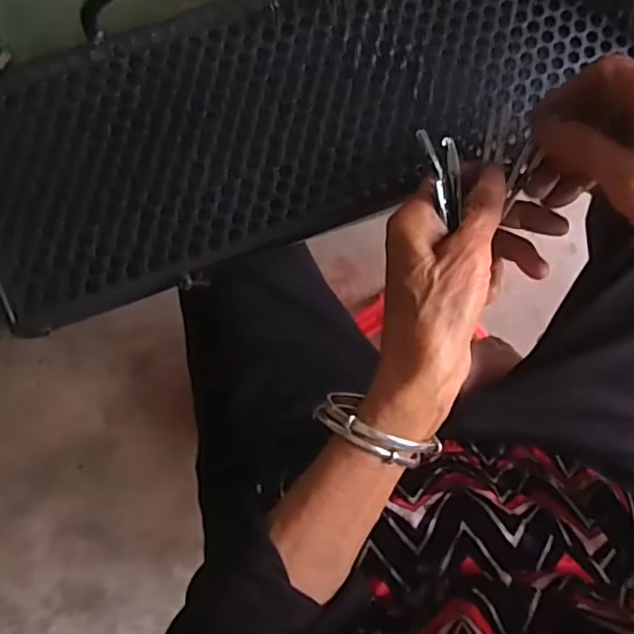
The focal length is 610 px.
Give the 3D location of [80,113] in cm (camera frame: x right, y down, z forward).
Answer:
(-13.2, -11.8, 36.1)

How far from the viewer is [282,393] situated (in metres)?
0.51

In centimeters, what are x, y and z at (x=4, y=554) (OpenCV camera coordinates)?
(-46.7, 35.6, 106.4)

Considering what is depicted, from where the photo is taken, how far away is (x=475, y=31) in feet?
1.15

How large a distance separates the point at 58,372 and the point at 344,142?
0.81 metres

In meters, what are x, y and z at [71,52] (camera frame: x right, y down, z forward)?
(-0.137, -0.153, 0.360)

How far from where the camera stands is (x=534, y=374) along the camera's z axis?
0.49 m

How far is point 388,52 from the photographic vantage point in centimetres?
35.4

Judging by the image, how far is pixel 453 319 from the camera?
0.949ft

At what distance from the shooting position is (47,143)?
361mm

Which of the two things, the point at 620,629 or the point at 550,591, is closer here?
the point at 620,629

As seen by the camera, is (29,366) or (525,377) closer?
(525,377)

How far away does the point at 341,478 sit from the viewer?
30.6 centimetres

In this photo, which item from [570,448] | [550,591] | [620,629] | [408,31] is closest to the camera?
[620,629]

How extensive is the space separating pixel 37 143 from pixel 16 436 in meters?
0.80

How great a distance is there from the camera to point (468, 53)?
1.157 feet

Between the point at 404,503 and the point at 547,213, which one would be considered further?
the point at 404,503

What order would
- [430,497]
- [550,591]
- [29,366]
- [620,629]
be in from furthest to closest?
[29,366] > [430,497] > [550,591] > [620,629]

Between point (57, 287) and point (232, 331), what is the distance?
0.568 feet

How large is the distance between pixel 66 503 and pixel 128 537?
119 millimetres

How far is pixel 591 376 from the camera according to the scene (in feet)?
1.60

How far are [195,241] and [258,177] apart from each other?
0.05m

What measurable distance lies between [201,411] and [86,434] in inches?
22.96
